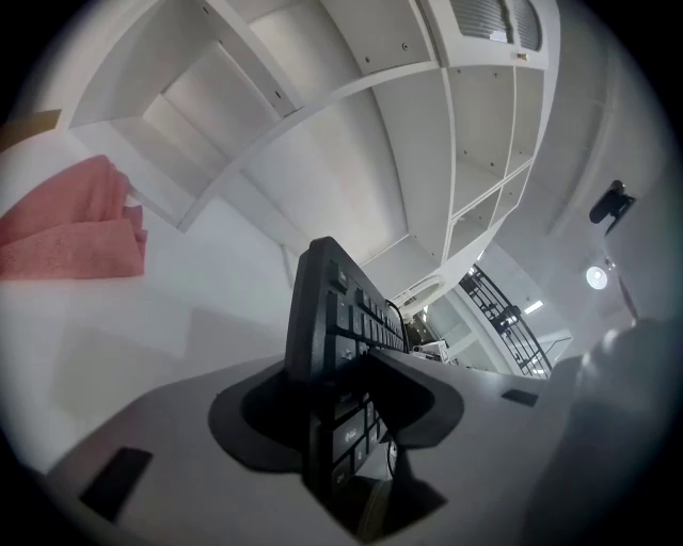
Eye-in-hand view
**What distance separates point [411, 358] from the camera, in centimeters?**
8.6

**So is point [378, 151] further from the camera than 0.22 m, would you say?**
yes

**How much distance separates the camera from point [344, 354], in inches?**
3.6

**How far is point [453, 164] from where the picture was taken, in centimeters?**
27.3

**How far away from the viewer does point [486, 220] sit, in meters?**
0.509

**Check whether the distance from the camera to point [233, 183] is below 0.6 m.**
yes

